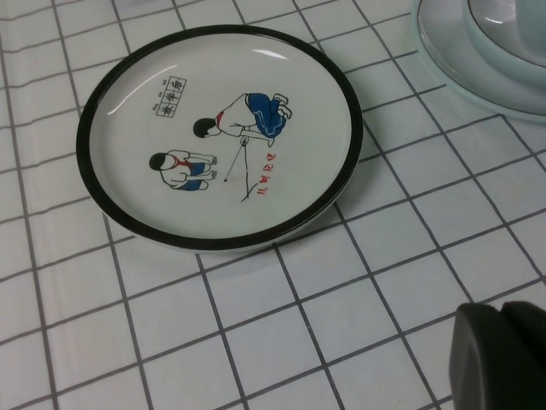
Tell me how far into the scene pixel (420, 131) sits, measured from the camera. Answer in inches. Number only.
14.2

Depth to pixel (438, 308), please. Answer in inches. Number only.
11.6

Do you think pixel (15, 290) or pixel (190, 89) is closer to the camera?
pixel (15, 290)

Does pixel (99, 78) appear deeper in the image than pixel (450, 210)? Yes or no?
Yes.

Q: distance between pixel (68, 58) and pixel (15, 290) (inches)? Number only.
7.4

